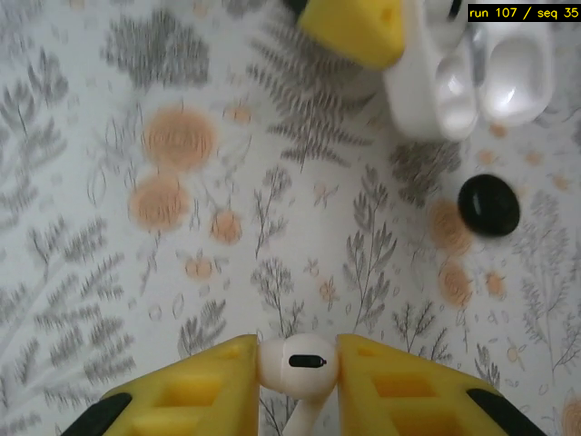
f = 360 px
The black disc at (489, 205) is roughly 45 mm across.
